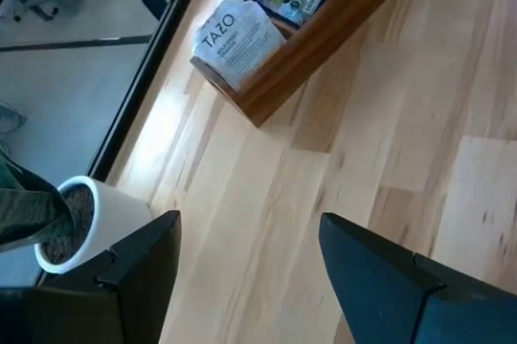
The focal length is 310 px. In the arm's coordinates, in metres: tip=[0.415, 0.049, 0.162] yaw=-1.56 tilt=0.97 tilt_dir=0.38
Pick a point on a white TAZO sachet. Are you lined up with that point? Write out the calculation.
White TAZO sachet: at (237, 38)
Going straight down, the gripper lands at: (340, 293)
Error right in the image ≈ -0.036 m
Error up in the image ≈ 0.206 m
Image right, in the arm's axes = (cos(yaw), sin(yaw)) = (cos(-1.56), sin(-1.56)) = (0.011, -1.000)
Image up, in the arm's axes = (-sin(yaw), cos(yaw)) = (1.000, 0.011)
Move = error right * image right + error up * image up = -0.036 * (0.011, -1.000) + 0.206 * (1.000, 0.011) = (0.206, 0.038) m
New position = tip + move = (0.415, 0.049) + (0.206, 0.038) = (0.621, 0.087) m
Distance to move = sqrt(0.206^2 + 0.038^2) = 0.209 m
Lined up (within 0.02 m)? 0.209 >= 0.02, so no
